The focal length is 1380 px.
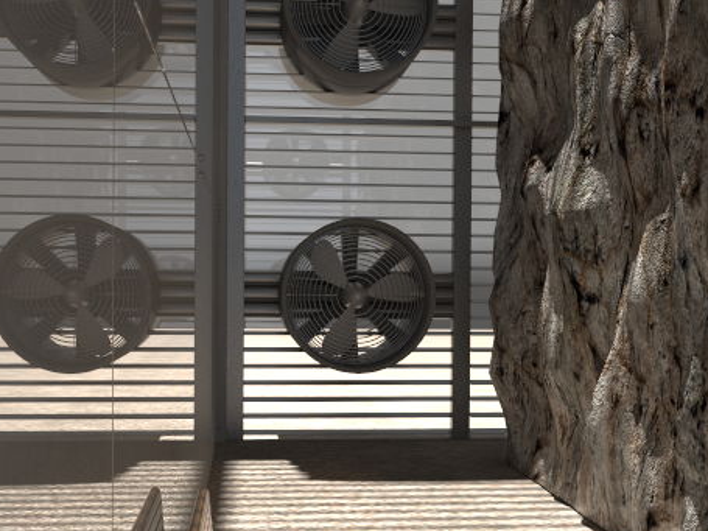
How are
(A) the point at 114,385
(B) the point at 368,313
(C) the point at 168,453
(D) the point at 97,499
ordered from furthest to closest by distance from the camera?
(B) the point at 368,313, (C) the point at 168,453, (A) the point at 114,385, (D) the point at 97,499

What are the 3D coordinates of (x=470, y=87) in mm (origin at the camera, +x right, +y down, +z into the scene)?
(1331, -2014, 15714)

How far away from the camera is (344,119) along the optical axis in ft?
50.7

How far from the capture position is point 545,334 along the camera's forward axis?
11.4 meters

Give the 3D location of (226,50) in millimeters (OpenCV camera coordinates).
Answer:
(-1401, -2366, 15413)

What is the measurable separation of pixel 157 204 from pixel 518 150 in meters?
9.00

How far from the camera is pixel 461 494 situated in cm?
1149

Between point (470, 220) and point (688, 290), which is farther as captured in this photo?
point (470, 220)

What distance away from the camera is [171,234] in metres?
5.78

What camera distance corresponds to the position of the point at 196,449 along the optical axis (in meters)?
8.74

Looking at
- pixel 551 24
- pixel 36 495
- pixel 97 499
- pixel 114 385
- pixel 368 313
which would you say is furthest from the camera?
pixel 368 313

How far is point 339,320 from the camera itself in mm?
14730

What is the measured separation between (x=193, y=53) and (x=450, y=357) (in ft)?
27.5

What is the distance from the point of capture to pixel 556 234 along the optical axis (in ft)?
34.1

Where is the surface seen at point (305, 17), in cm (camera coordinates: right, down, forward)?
(-52, -272, 1535)

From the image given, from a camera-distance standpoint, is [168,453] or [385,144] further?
[385,144]

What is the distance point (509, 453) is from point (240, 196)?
172 inches

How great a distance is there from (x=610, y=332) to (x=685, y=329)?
5.22 feet

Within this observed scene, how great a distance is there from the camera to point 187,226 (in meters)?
7.26

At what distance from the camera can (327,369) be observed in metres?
15.7

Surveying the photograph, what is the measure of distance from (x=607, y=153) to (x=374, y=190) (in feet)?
20.1

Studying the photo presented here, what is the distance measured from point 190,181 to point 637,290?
9.91 feet

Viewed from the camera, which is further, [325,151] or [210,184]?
[325,151]
